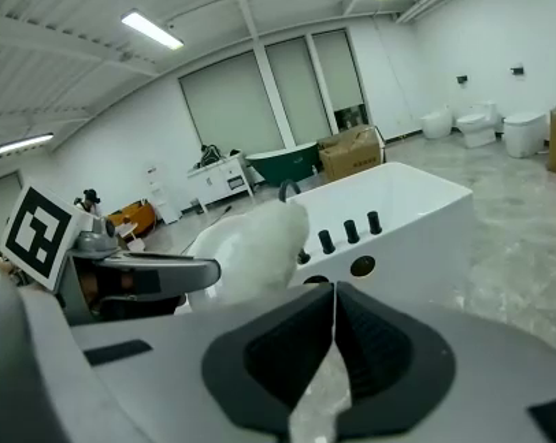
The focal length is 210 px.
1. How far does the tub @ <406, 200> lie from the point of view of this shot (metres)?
1.137 m
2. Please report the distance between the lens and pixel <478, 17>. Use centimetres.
109.0 cm
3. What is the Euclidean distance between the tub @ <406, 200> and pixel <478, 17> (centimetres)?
326.8 cm
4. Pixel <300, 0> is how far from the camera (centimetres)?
209.2 cm
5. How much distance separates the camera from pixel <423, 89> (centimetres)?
297.9 cm
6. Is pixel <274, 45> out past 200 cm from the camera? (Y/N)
Y
